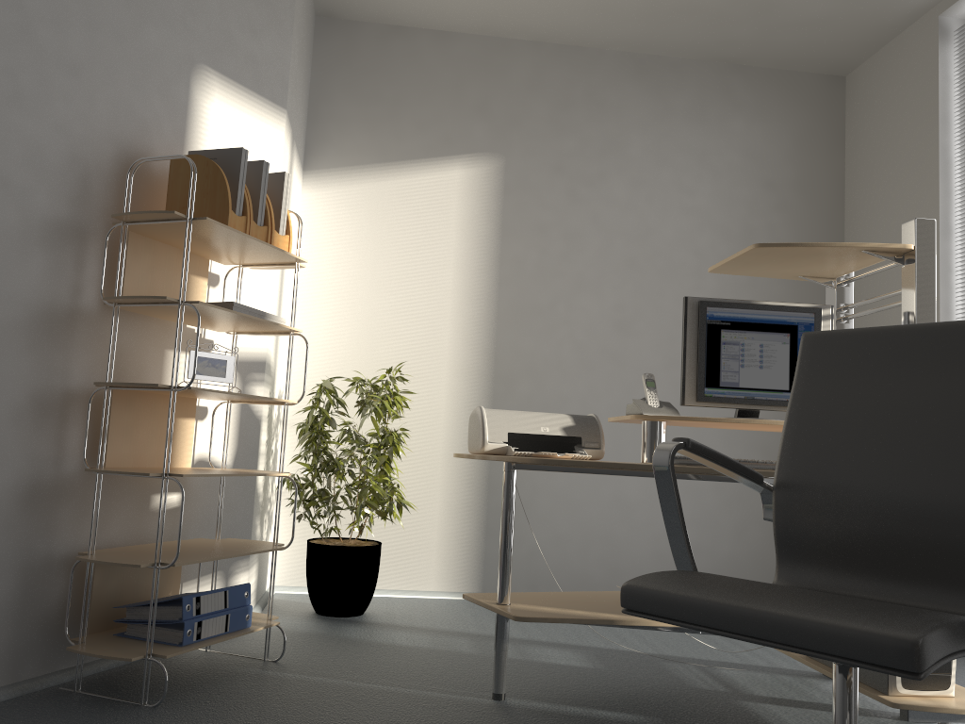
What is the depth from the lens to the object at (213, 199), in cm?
270.6
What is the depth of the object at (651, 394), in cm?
284.2
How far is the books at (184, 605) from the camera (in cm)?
261.6
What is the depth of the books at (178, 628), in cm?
260.7
